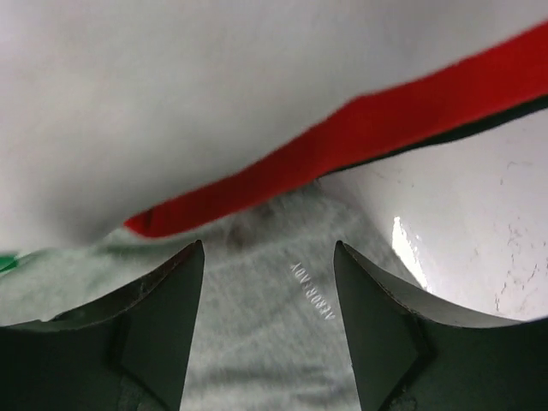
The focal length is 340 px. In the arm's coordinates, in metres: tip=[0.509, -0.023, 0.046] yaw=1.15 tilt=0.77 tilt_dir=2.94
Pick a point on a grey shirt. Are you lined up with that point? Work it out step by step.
Grey shirt: pixel (266, 343)
Spot straight below the gripper: (280, 238)
Gap right in the picture: about -0.009 m
Gap up in the picture: about -0.063 m
Picture right, in the arm's axes = (cos(yaw), sin(yaw)) = (cos(1.15), sin(1.15)) = (0.408, 0.913)
Picture up, in the arm's axes = (-sin(yaw), cos(yaw)) = (-0.913, 0.408)
Move = gap right * picture right + gap up * picture up = -0.009 * (0.408, 0.913) + (-0.063) * (-0.913, 0.408) = (0.054, -0.034) m
New position = tip + move = (0.509, -0.023) + (0.054, -0.034) = (0.563, -0.057) m
Distance to move = sqrt(0.054^2 + (-0.034)^2) = 0.064 m
Lined up (within 0.02 m)? 0.064 >= 0.02, so no
